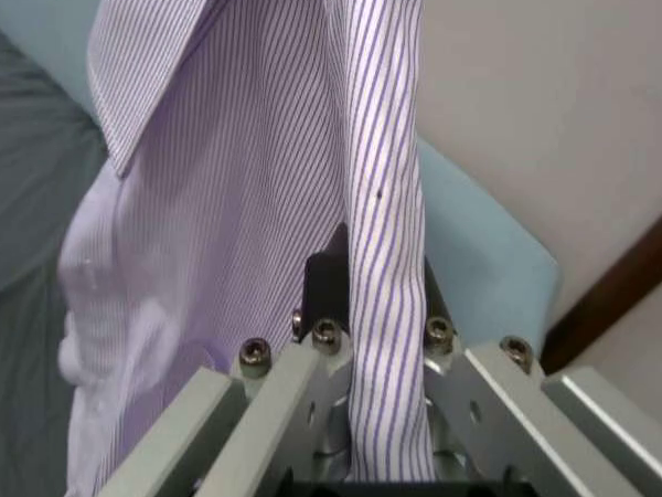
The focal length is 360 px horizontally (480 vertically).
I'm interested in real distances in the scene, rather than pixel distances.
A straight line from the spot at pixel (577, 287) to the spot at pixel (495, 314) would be 19.1 centimetres long.
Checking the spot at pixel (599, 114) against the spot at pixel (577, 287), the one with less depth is the spot at pixel (599, 114).
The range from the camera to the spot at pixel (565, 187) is 58.0 centimetres.
